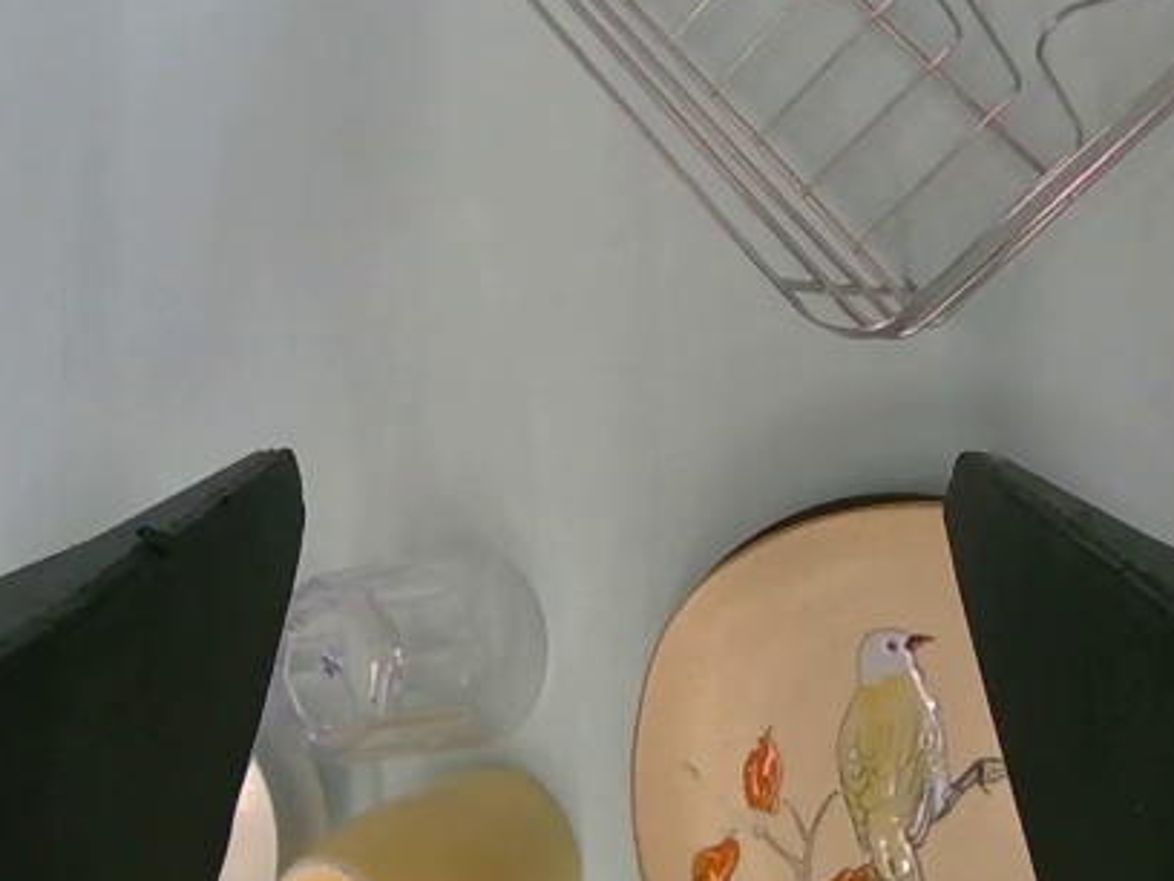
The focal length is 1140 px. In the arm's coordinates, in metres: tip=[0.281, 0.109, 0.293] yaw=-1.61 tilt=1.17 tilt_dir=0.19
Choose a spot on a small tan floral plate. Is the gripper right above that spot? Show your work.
Small tan floral plate: at (833, 850)
Spot straight below the gripper: (1027, 536)
Gap right in the image ≈ -0.068 m
Gap up in the image ≈ -0.104 m
Image right, in the arm's axes = (cos(yaw), sin(yaw)) = (cos(-1.61), sin(-1.61)) = (-0.039, -0.999)
Image up, in the arm's axes = (-sin(yaw), cos(yaw)) = (0.999, -0.039)
Move = gap right × image right + gap up × image up = -0.068 × (-0.039, -0.999) + (-0.104) × (0.999, -0.039) = (-0.101, 0.072) m
Target = tip + move = (0.281, 0.109) + (-0.101, 0.072) = (0.180, 0.181) m
Length of the move = √((-0.101)² + 0.072²) = 0.124 m
Lined up (within 0.02 m)? 0.124 ≥ 0.02, so no
